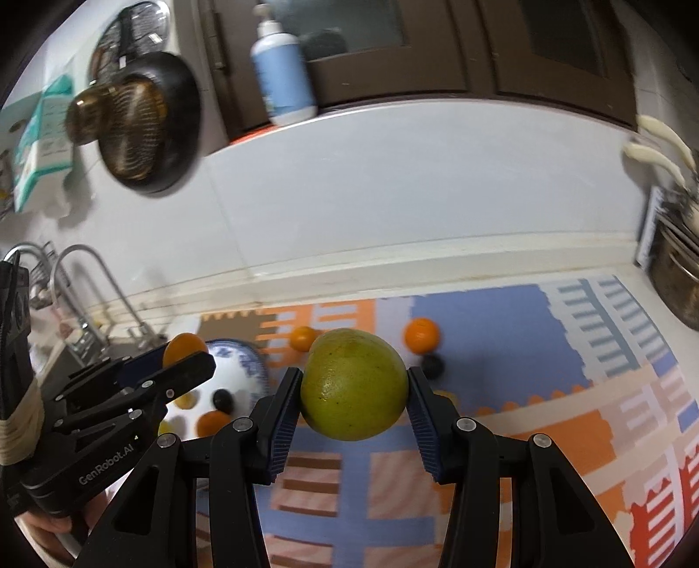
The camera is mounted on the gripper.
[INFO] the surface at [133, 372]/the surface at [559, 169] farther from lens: surface at [559, 169]
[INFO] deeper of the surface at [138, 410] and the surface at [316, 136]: surface at [316, 136]
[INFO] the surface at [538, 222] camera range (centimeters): 31.0
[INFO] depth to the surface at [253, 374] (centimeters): 28.9
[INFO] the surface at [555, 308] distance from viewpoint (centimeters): 28.0
